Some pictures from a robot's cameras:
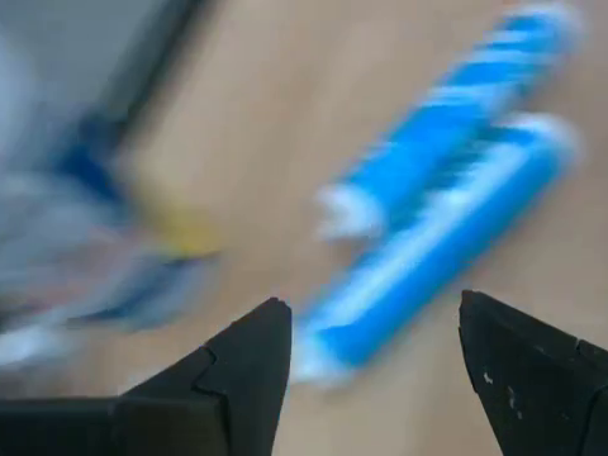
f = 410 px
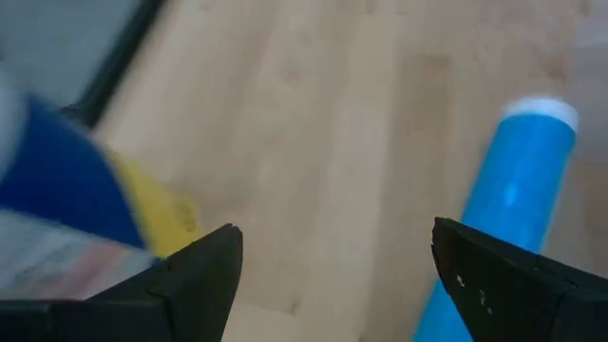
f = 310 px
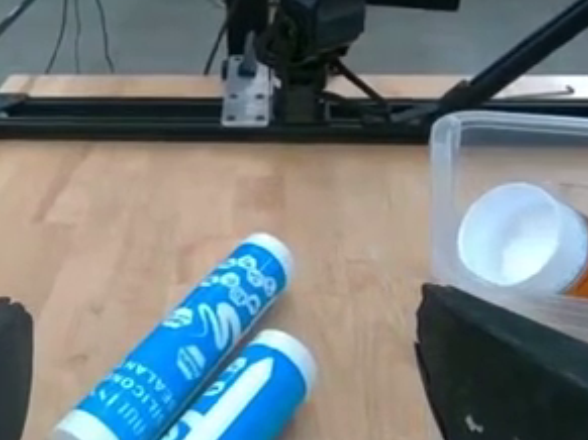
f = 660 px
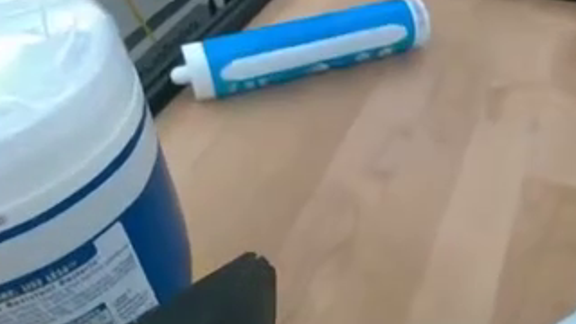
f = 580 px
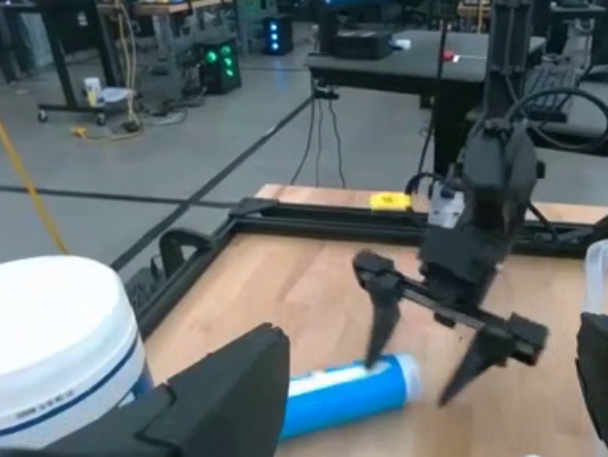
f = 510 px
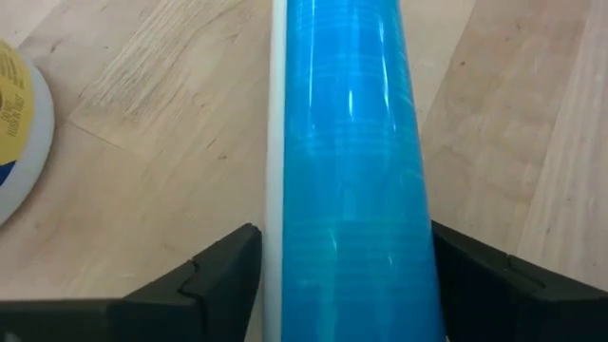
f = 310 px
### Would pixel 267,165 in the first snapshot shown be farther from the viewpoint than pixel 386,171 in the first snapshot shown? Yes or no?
yes

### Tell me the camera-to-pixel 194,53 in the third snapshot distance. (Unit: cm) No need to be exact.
Roughly 293 centimeters.

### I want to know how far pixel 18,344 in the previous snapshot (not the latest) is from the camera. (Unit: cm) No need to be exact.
Somewhere near 24 centimeters.

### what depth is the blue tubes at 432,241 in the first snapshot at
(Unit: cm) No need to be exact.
The blue tubes at 432,241 in the first snapshot sits about 23 centimeters away.

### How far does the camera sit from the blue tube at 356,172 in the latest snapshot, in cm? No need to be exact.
Its depth is about 8 centimeters.

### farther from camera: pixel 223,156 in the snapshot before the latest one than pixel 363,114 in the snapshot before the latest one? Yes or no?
no

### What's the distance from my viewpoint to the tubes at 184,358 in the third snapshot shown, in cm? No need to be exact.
Close to 40 centimeters.

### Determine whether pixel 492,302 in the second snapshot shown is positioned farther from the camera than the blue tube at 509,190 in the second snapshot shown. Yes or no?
no

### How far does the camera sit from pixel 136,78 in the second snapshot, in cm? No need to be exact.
Looks like 34 centimeters.

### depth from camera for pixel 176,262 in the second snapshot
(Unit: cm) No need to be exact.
Depth: 7 centimeters.

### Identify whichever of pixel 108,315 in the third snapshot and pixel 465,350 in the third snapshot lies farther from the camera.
Pixel 108,315 in the third snapshot, by depth.

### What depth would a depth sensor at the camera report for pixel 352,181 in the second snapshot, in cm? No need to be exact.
25 centimeters, roughly.

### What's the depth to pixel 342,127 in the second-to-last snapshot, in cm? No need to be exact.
Somewhere near 388 centimeters.

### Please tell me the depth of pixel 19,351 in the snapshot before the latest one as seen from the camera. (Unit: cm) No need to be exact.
The camera is 24 centimeters from pixel 19,351 in the snapshot before the latest one.

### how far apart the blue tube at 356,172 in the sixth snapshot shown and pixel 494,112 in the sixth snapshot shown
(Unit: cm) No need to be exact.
Somewhere around 8 centimeters.

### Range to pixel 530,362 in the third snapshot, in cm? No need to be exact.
I'd estimate 8 centimeters.

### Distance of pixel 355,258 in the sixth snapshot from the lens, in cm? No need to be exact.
I'd estimate 7 centimeters.

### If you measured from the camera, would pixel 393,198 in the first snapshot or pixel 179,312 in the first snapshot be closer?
Pixel 393,198 in the first snapshot is closer to the camera.

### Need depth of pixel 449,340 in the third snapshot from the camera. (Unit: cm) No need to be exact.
Close to 10 centimeters.

